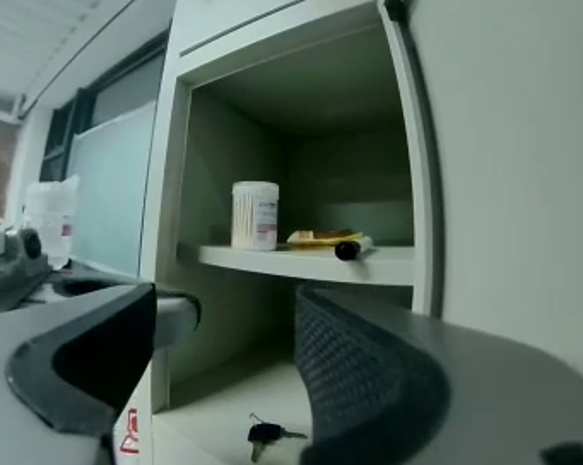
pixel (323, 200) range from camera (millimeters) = 606
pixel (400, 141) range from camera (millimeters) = 532
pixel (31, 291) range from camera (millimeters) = 104
